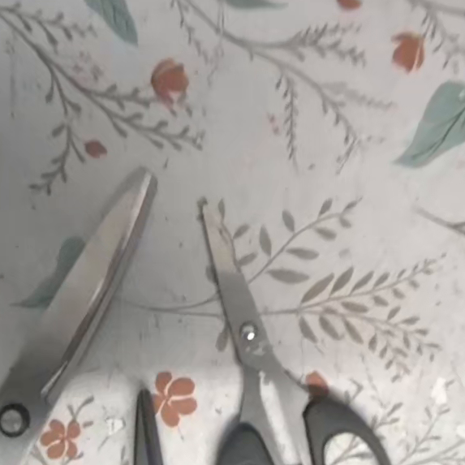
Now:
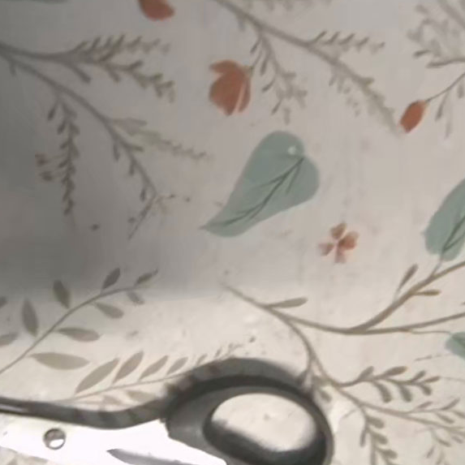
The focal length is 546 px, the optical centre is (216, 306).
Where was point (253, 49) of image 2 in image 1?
[423, 22]
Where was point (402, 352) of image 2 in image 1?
out of view
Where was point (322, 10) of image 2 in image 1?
out of view
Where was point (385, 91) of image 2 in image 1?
out of view
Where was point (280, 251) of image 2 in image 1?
[461, 178]
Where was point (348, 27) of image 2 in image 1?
out of view
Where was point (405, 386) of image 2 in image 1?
out of view
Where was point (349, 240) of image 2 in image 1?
out of view
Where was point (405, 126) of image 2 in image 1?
out of view
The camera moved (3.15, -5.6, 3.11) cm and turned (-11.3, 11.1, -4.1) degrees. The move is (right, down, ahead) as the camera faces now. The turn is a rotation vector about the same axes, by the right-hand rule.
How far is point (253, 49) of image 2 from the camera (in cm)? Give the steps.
Match in image 1: (423, 22)
Lens distortion: small, but non-square pixels can throw off triangulation
Depth ≈ 13.4 cm
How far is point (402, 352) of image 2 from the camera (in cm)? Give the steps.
Match in image 1: out of view, so can't triangulate
Depth ≈ 16.6 cm
